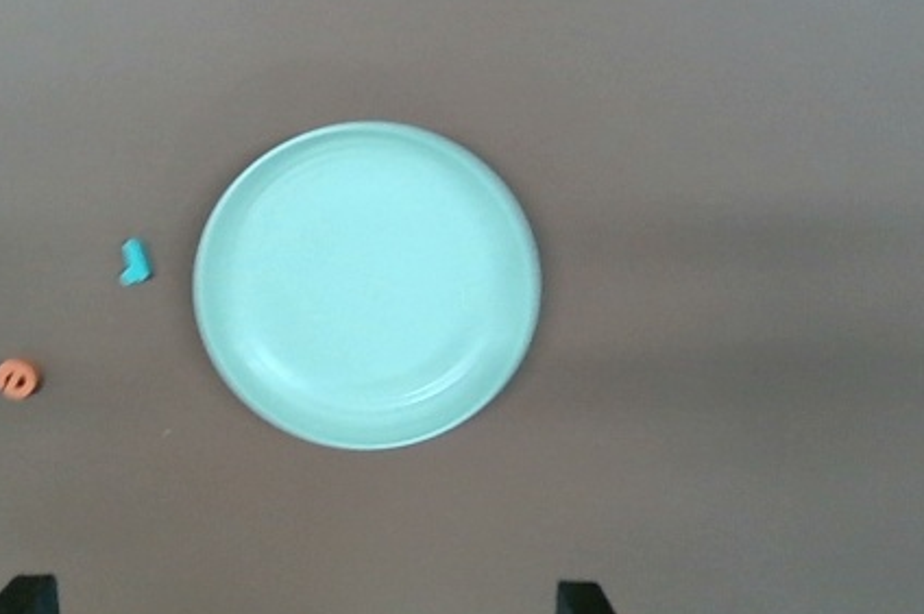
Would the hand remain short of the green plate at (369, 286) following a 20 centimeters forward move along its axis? Yes
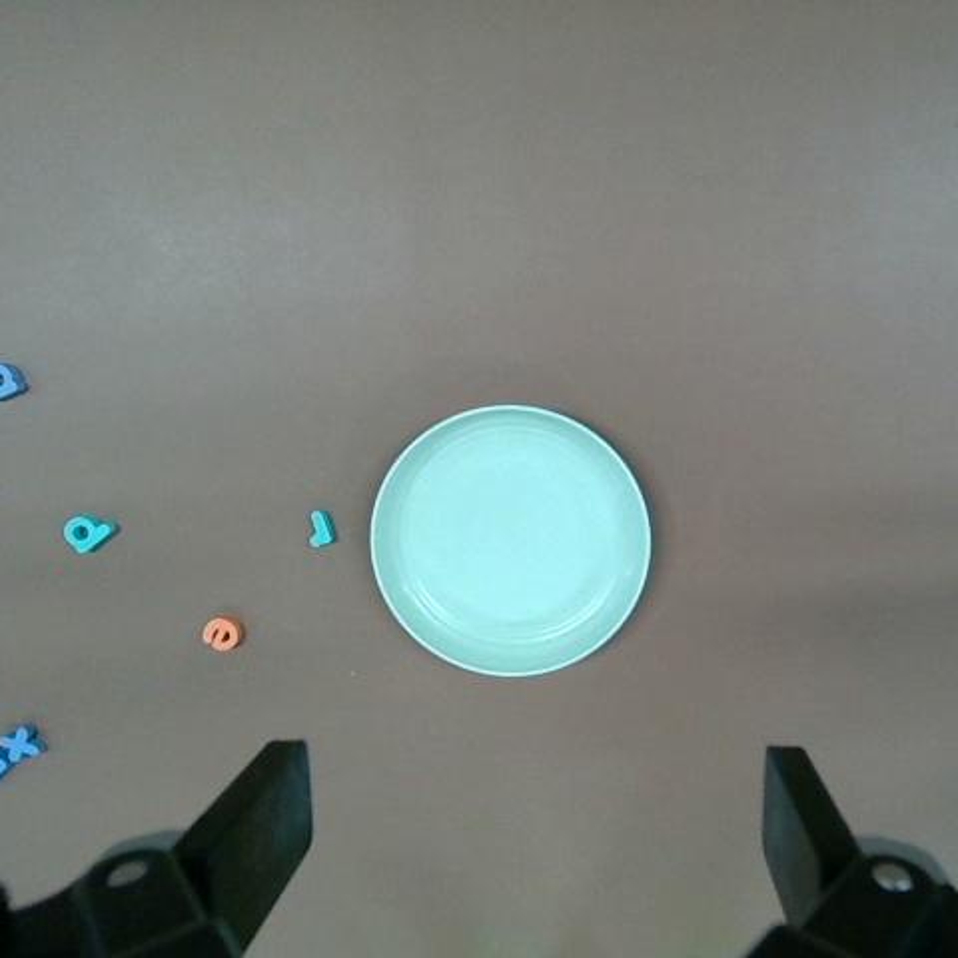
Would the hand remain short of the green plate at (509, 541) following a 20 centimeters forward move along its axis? Yes
